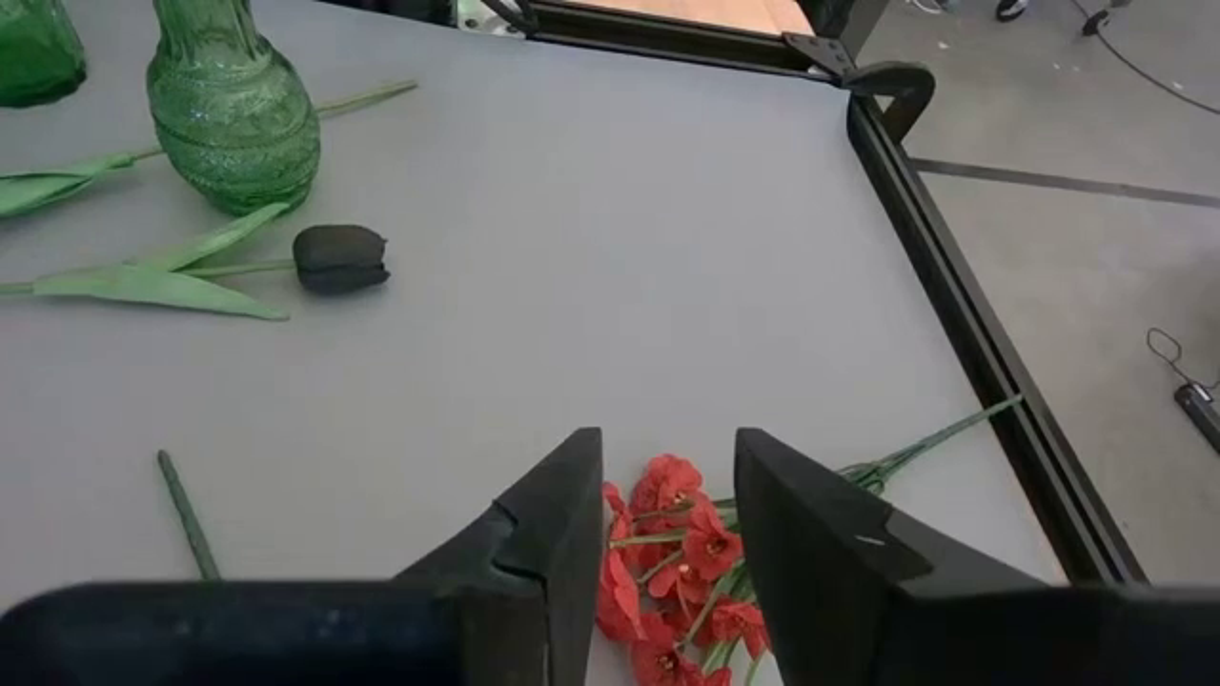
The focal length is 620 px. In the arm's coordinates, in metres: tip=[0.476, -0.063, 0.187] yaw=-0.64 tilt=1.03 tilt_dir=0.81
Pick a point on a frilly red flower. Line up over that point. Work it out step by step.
Frilly red flower: at (671, 572)
Spot straight below the gripper: (550, 660)
Error right in the picture ≈ 0.047 m
Error up in the picture ≈ 0.031 m
Picture right, in the arm's axes = (cos(yaw), sin(yaw)) = (cos(-0.64), sin(-0.64)) = (0.802, -0.597)
Picture up, in the arm's axes = (-sin(yaw), cos(yaw)) = (0.597, 0.802)
Move = error right × picture right + error up × picture up = 0.047 × (0.802, -0.597) + 0.031 × (0.597, 0.802) = (0.056, -0.003) m
Goal = tip + move = (0.476, -0.063) + (0.056, -0.003) = (0.532, -0.066) m
Length of the move = √(0.056² + (-0.003)²) = 0.056 m
Already lined up (within 0.02 m)? 0.056 ≥ 0.02, so no
